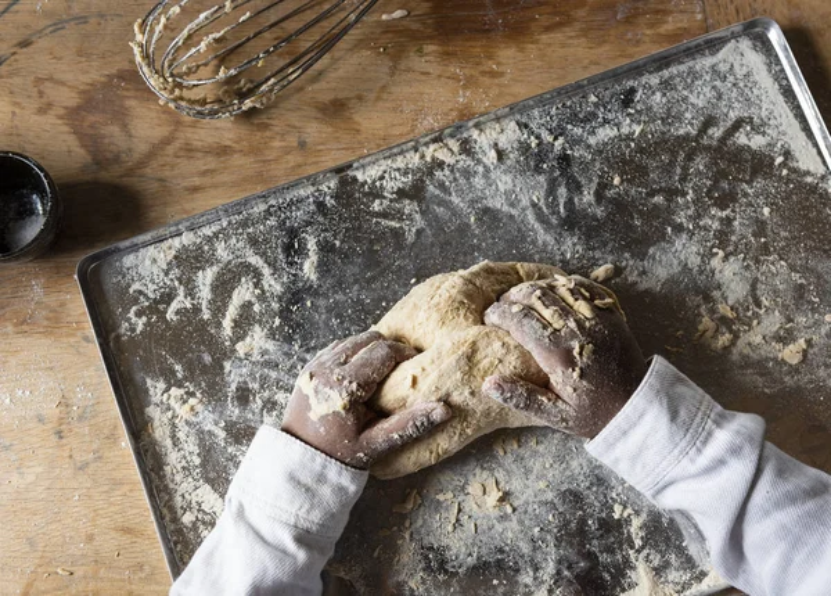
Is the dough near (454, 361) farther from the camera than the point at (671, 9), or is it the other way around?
the point at (671, 9)
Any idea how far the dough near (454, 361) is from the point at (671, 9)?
316 mm
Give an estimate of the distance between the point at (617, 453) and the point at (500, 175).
214 mm
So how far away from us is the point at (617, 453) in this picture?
759 mm
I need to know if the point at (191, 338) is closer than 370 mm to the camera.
no
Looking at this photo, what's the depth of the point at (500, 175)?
847 mm
